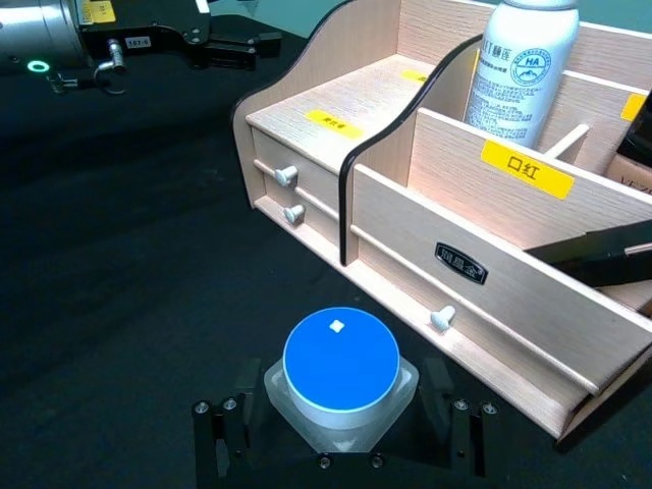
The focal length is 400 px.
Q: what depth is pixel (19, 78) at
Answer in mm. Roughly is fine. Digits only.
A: 569
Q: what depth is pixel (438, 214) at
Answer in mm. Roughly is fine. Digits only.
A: 198
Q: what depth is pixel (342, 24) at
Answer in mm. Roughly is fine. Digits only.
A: 314
